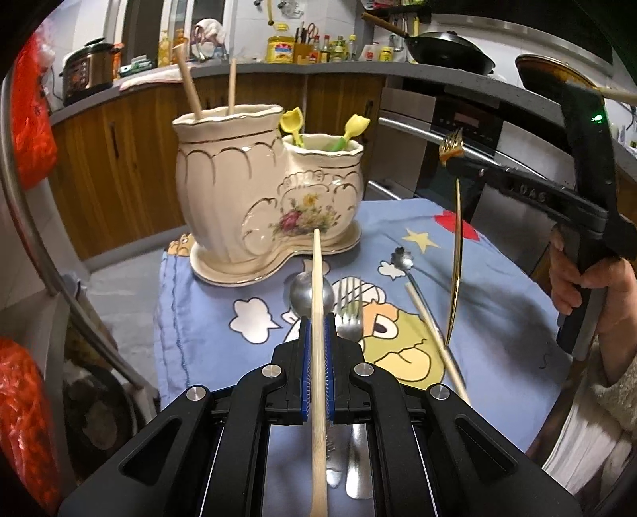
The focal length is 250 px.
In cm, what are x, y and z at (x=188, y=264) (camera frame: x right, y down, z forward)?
(-13.4, 0.2, 22.7)

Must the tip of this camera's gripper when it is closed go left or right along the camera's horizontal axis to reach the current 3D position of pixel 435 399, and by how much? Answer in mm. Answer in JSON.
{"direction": "right", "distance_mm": 36}

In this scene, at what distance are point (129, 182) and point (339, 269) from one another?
0.989 m

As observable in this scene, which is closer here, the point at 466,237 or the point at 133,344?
the point at 466,237

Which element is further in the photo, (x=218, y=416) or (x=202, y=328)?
(x=202, y=328)

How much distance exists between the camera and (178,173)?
14.8 centimetres

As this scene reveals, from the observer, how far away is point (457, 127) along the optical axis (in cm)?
45.4

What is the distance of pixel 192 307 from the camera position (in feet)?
0.637

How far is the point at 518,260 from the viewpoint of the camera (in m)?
0.438

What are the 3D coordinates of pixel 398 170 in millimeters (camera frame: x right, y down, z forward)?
(236, -276, 665)

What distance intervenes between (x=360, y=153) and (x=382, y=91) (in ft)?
1.971

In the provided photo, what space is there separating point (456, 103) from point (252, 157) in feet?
1.845

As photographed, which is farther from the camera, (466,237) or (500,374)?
(466,237)

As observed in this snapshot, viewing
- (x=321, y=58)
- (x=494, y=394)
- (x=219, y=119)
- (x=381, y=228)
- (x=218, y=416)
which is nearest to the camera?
(x=218, y=416)

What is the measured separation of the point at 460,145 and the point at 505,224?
15.55 inches

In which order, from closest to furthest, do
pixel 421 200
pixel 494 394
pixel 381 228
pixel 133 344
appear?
pixel 494 394 < pixel 381 228 < pixel 421 200 < pixel 133 344

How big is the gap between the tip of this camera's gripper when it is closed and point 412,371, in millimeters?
97

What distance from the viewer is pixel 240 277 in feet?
0.661

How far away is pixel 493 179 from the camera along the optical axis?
0.463 ft

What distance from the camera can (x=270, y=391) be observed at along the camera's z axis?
0.072 m

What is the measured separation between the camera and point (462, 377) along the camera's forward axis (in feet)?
0.541

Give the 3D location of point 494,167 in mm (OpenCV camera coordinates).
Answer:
(131, -72, 139)

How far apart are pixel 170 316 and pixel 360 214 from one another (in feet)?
0.890

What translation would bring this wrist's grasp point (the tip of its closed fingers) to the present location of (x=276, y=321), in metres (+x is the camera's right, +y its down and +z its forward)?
(-0.035, 0.014, 0.067)

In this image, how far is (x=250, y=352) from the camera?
0.567 ft

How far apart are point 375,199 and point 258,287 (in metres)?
0.642

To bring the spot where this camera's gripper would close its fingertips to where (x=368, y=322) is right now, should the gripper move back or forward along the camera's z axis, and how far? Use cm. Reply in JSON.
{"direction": "forward", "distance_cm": 7.6}
